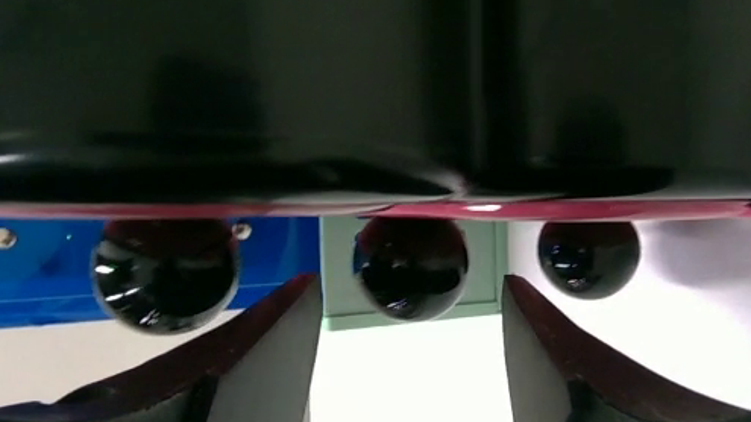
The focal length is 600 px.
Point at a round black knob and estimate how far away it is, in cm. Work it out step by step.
Location: (164, 273)
Endpoints: (93, 277), (237, 277)
Apparent size = 237 - 93 = 144 px
True size: about 2.9 cm
Distance = focal length * true size / apparent size = 600 * 2.9 / 144 = 12.1 cm
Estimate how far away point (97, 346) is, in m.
0.59
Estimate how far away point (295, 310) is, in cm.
11.9
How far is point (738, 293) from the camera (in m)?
0.17
